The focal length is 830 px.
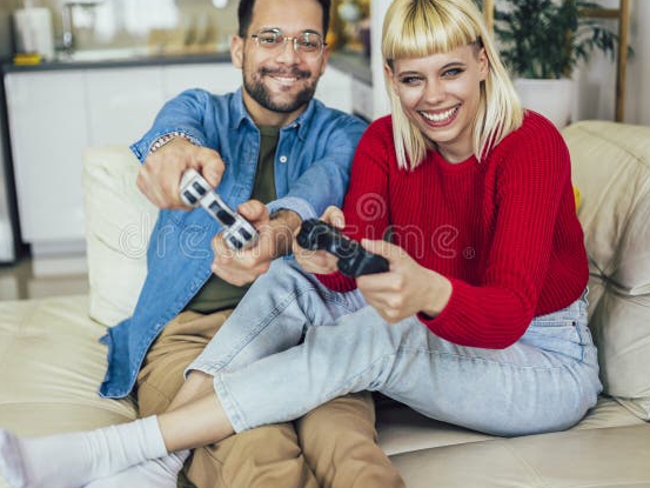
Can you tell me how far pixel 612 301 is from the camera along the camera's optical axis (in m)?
1.62

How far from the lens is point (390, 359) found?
1385 mm

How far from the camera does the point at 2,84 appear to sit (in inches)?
156

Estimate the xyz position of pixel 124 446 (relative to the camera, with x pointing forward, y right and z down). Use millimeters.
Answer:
(1307, -315, 317)

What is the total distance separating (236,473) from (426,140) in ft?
2.41

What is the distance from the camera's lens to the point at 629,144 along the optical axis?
1.78 meters

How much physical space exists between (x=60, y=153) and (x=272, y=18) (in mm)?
2579

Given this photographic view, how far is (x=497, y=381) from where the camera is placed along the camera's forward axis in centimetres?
141

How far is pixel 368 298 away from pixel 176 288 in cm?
64

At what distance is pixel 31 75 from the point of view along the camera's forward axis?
3946 mm

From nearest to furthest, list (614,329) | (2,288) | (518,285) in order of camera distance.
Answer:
(518,285)
(614,329)
(2,288)

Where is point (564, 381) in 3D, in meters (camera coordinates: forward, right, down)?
(1.46, 0.41, 0.24)

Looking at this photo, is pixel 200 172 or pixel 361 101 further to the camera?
pixel 361 101

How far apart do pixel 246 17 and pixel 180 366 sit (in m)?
0.78

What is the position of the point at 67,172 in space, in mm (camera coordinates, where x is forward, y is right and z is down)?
(4082, -1273, -354)

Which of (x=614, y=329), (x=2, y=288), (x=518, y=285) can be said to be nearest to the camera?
(x=518, y=285)

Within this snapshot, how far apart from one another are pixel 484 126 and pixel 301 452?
66 cm

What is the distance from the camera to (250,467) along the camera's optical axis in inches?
49.1

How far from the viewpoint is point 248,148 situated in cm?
185

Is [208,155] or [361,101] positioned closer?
[208,155]

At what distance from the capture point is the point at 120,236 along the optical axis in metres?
1.95

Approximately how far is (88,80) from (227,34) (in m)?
0.98

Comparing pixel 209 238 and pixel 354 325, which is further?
pixel 209 238
